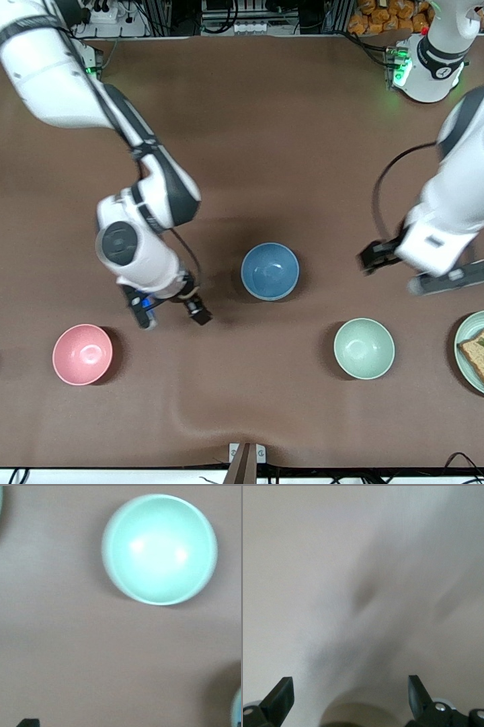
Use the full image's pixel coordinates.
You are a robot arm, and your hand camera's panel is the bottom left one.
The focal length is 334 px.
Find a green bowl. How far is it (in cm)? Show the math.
Location: (158, 549)
Edge pixels: (159, 494), (159, 605)
Size in pixels = 605 - 494 = 111 px
Actual size ≈ 13.8 cm
Distance = focal length · actual size / size in pixels = 334 · 13.8 / 111 = 41.5 cm
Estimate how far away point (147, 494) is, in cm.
45.6
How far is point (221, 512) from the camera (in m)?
0.47
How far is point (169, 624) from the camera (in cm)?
47.2
